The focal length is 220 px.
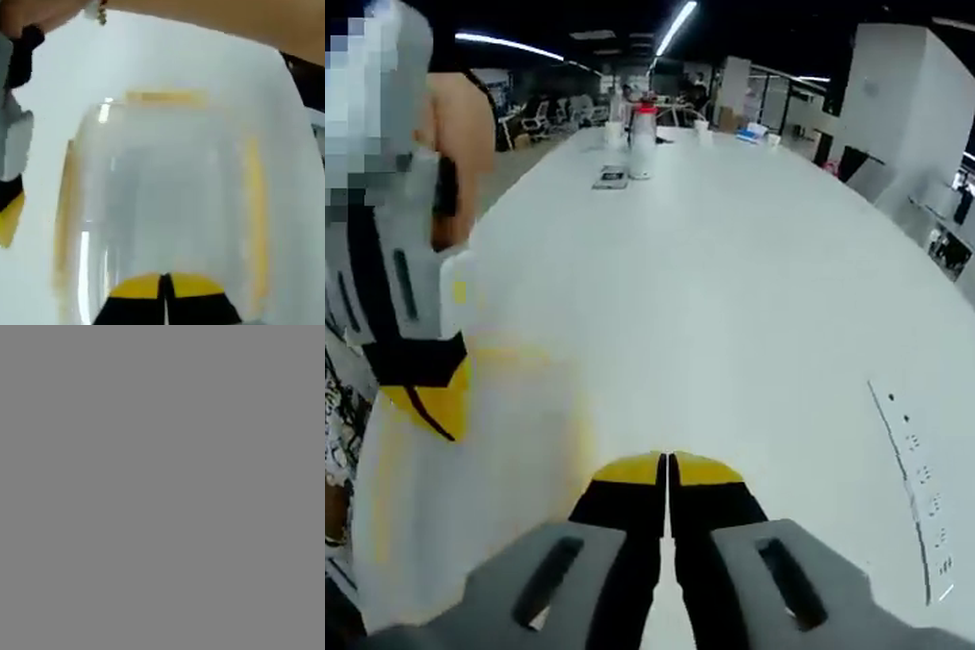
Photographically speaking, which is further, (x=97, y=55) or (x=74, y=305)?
(x=97, y=55)

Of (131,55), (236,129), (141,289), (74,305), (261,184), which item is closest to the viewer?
(141,289)

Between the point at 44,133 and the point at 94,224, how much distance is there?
135 millimetres

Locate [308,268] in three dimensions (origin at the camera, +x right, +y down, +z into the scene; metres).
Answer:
(0.157, 0.111, 0.176)

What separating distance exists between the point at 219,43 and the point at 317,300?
1.252ft

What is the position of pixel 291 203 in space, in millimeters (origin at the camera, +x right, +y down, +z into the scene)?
(139, 43, 206)

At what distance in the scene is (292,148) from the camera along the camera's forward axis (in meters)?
0.232

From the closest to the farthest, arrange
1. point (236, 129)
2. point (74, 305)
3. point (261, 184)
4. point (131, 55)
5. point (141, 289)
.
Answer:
1. point (141, 289)
2. point (74, 305)
3. point (261, 184)
4. point (236, 129)
5. point (131, 55)

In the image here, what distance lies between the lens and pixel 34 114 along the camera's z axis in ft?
0.856

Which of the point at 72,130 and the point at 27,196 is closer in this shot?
the point at 27,196

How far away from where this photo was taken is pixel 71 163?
0.230m

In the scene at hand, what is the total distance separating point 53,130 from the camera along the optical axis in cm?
24.8

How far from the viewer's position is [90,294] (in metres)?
0.175

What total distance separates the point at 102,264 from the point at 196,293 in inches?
5.43

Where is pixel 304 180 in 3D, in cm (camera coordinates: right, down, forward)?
(16.5, 2.0, 21.5)

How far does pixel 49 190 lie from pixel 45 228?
43mm

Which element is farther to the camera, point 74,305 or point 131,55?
point 131,55

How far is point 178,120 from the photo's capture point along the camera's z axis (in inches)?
9.74

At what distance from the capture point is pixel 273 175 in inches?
8.62

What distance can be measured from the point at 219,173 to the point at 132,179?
0.089 meters

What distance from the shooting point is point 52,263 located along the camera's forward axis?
7.34 inches

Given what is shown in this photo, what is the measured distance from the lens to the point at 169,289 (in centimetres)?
8.7

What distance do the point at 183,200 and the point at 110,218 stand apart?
7.3 cm
